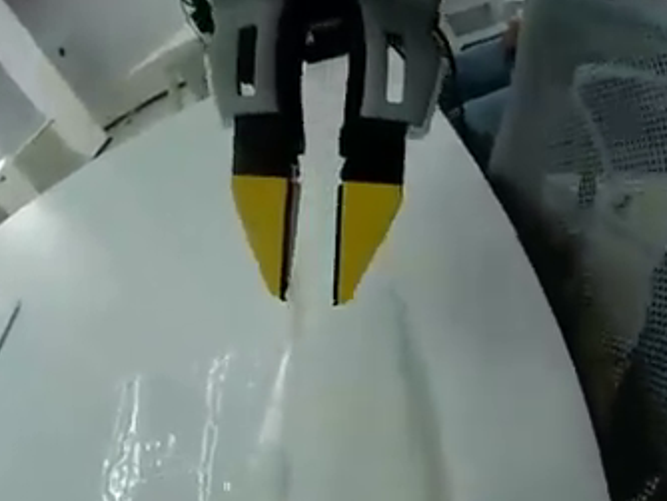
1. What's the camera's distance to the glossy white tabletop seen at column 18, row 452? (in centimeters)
27.1
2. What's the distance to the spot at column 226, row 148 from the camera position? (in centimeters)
53.8
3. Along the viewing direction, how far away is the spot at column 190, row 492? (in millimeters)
204
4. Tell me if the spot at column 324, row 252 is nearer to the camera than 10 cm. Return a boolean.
False
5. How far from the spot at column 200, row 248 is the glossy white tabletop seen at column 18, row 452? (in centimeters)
26.2
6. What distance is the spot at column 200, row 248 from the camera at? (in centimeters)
38.2
